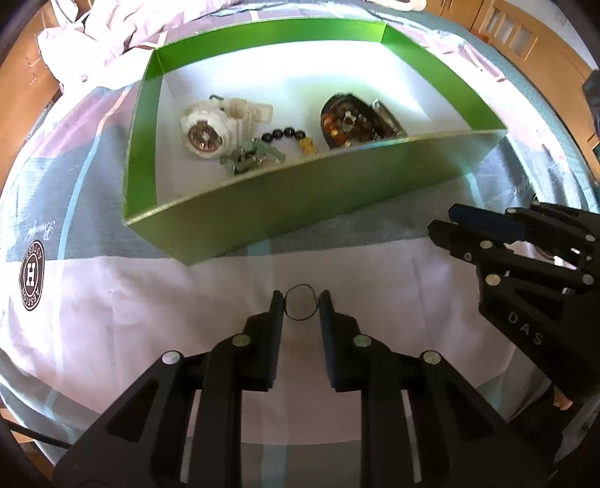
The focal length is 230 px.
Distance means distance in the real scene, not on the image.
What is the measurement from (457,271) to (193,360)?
7.15 inches

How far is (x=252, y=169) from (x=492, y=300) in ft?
0.534

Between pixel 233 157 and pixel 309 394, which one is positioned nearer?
pixel 309 394

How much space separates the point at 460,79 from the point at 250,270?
0.254m

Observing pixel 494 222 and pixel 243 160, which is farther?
pixel 243 160

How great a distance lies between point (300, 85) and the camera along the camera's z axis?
8.17 inches

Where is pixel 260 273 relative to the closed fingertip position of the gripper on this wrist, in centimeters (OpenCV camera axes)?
(-2.5, -1.3, 1.1)

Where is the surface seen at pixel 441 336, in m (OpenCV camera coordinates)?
(0.102, 0.070, 0.132)

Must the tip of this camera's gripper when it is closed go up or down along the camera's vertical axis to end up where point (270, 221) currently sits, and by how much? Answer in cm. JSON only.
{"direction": "up", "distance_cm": 4.5}

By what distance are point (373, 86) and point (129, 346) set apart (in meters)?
0.344

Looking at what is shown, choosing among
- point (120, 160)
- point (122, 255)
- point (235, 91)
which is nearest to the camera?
point (122, 255)

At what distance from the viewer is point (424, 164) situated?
127mm

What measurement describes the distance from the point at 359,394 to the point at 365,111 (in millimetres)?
211

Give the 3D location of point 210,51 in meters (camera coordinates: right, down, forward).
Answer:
(-0.091, -0.191, 0.164)

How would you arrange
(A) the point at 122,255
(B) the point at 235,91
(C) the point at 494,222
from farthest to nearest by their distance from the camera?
(B) the point at 235,91
(A) the point at 122,255
(C) the point at 494,222

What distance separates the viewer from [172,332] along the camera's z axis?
0.123 metres

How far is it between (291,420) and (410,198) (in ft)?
0.593

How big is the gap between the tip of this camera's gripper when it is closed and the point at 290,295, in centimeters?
0.9

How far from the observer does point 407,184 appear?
0.486ft

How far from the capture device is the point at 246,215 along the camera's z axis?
10.8 centimetres

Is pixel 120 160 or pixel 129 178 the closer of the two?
pixel 129 178

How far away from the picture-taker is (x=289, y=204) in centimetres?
11.5

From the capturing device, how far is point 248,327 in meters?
0.089

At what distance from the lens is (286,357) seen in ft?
0.408

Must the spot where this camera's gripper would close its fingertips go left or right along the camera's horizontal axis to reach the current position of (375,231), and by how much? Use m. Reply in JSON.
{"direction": "right", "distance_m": 0.053}

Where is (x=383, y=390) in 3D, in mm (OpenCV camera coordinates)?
(25, 44, 54)

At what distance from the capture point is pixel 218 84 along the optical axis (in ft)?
0.664
